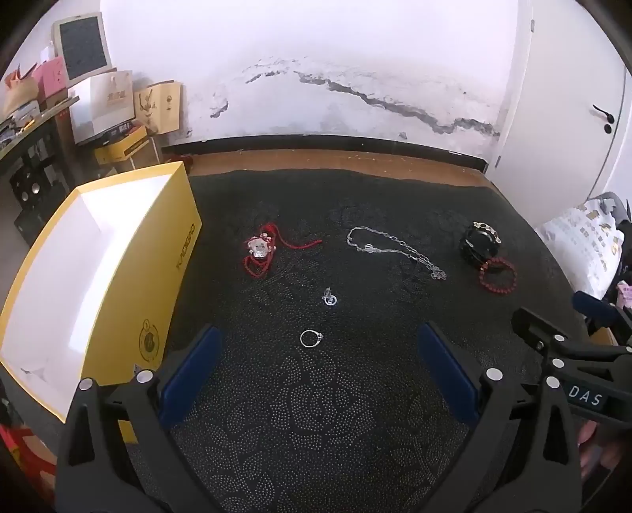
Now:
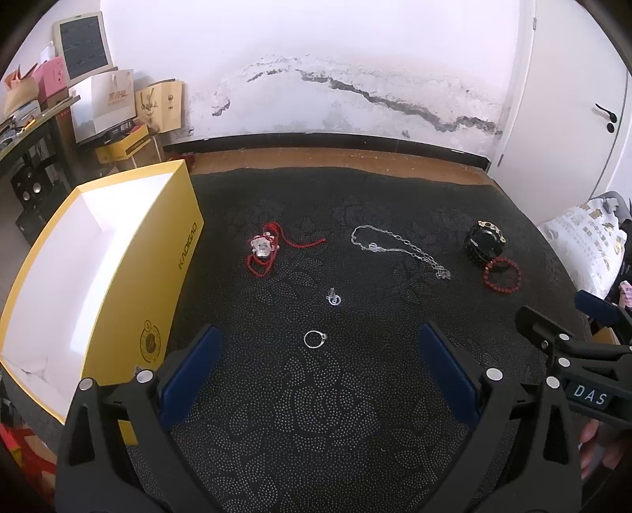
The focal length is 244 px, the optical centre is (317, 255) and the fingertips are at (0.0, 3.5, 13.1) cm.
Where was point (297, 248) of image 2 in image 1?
[294, 249]
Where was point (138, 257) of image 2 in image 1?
[137, 258]
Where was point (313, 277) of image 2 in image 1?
[309, 277]
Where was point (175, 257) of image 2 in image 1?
[174, 258]
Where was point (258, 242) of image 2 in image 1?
[256, 243]
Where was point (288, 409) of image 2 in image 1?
[284, 407]
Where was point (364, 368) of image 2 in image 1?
[359, 367]
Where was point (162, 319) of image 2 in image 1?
[160, 319]
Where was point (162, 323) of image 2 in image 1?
[161, 323]
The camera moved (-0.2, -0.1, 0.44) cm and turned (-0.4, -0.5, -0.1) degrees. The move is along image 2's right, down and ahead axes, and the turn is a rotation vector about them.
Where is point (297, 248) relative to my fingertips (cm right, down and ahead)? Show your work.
Match in image 1: (294, 249)
Lens distortion: small
Without the rotation = (294, 249) rotated by (0.4, 0.5, 0.1) degrees = (296, 247)
Disparity in x = 296 − 297 = -1 px, too small to triangulate
Depth ≈ 30.8 cm
Right of the camera = (x − centre x) × depth ÷ focal length = (297 − 317) × 30.8 ÷ 244 = -2.5 cm
Down from the camera = (y − centre y) × depth ÷ focal length = (248 − 255) × 30.8 ÷ 244 = -0.9 cm
From the fingertips = (right, down, depth) − fingertips = (-2.5, -0.9, 30.8) − (0.0, 3.5, 13.1) = (-2.5, -4.4, 17.7) cm
Between the fingers? no
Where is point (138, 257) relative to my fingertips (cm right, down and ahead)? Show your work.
Match in image 1: (137, 258)
Lens distortion: too large to triangulate
Depth ≈ 16.9 cm
Right of the camera ≈ -15.5 cm
Down from the camera ≈ 0.2 cm
From the fingertips = (right, down, depth) − fingertips = (-15.5, 0.2, 16.9) − (0.0, 3.5, 13.1) = (-15.5, -3.3, 3.8) cm
Between the fingers? no
